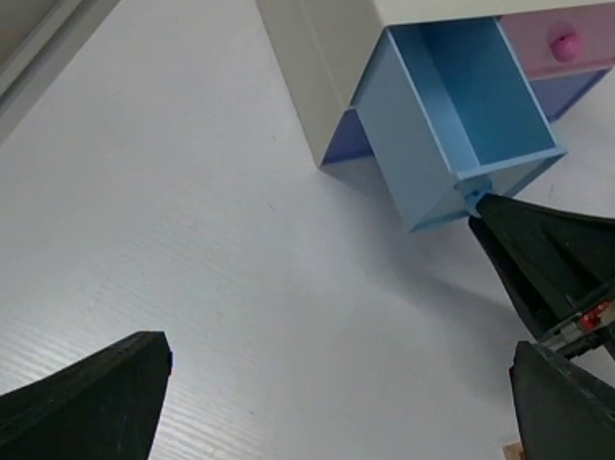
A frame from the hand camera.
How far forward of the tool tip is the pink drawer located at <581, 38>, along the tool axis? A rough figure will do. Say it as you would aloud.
Three hundred nine millimetres.
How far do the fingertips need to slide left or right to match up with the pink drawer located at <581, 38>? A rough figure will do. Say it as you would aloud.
Right: one hundred forty-eight millimetres.
